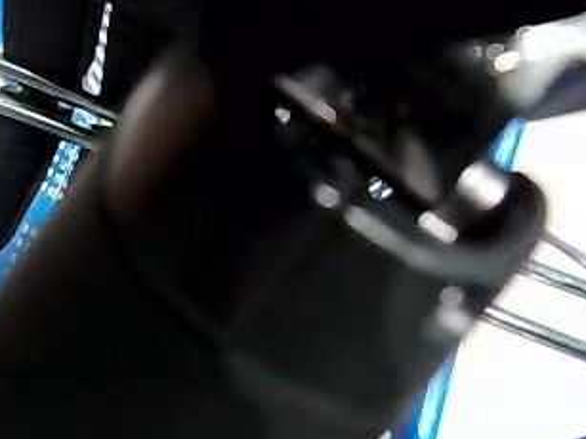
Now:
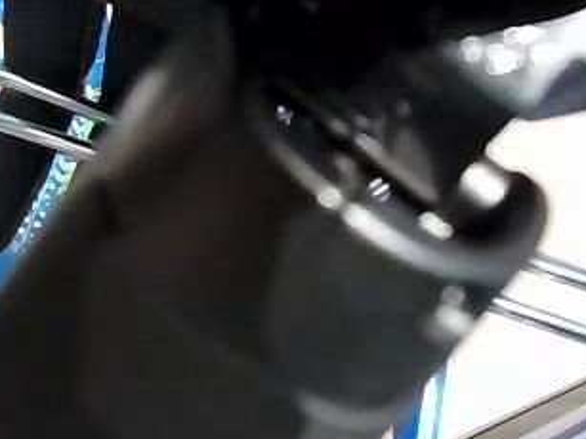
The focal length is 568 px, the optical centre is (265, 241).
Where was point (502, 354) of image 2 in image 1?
[566, 401]
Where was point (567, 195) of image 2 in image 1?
out of view
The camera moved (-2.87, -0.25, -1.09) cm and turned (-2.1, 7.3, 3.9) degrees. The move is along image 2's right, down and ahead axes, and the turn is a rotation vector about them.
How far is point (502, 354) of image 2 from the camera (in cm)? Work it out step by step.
In image 1: (566, 401)
Lens distortion: small
Corrected for the turn = (566, 401) rotated by (2.1, -7.3, -3.9) degrees = (485, 353)
Parallax in x = 485 - 502 = -17 px
Pixels from centre = 485 - 265 = 220 px
Depth = (focal length * move right - pixels from centre * move ahead) / parallax = (568 * (-2.87) - 220 * (-1.09)) / (-17) = (-1630.16 - (-239.8)) / (-17) = -1390.36 / (-17) = 81.8 cm
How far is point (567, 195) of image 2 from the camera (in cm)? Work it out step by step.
In image 1: out of view, so can't triangulate
Depth by eye ≈ 92.0 cm
